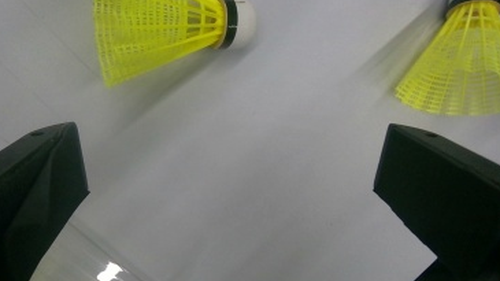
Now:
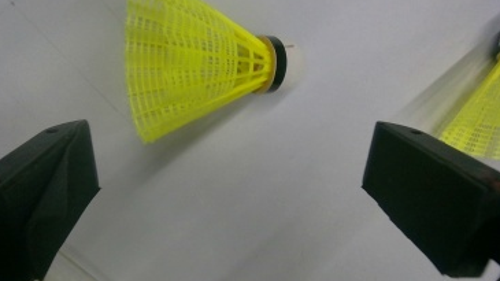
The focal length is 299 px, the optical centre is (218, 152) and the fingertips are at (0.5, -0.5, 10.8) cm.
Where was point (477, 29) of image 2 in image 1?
out of view
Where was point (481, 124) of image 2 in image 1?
[435, 81]
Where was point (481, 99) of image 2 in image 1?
[433, 56]
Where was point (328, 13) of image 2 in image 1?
out of view
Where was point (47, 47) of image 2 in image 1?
[22, 9]
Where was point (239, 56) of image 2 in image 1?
[188, 6]
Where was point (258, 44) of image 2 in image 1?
out of view
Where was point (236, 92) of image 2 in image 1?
[190, 43]
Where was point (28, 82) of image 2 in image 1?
[6, 42]
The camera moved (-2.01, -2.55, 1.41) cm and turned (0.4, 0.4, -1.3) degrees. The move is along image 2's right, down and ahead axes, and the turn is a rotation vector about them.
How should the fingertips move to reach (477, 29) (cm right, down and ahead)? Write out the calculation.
Match in image 1: out of view, so can't triangulate
Estimated depth ≈ 18.1 cm
Right of the camera ≈ 15.9 cm
Down from the camera ≈ -7.5 cm
Offset = (right, down, depth) - fingertips = (15.9, -7.5, 18.1) - (0.5, -0.5, 10.8) = (15.4, -7.0, 7.3) cm
Would the fingertips close on that exact spot? no
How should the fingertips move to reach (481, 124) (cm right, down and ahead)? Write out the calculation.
Match in image 1: (435, 81)
Lens distortion: small
With the camera's turn undone = (435, 81) rotated by (-0.4, -0.4, 1.3) degrees = (433, 88)
Disparity in x = 433 - 481 = -48 px
Pixels from centre = 433 - 218 = 215 px
Depth = (focal length * move right - pixels from centre * move ahead) / disparity = (299 * (-2.01) - 215 * 1.41) / (-48) = (-600.99 - 303.15) / (-48) = -904.14 / (-48) = 18.8 cm
Right of the camera ≈ 16.8 cm
Down from the camera ≈ -1.8 cm
Offset = (right, down, depth) - fingertips = (16.8, -1.8, 18.8) - (0.5, -0.5, 10.8) = (16.3, -1.3, 8.0) cm
Would the fingertips close on that exact spot? no
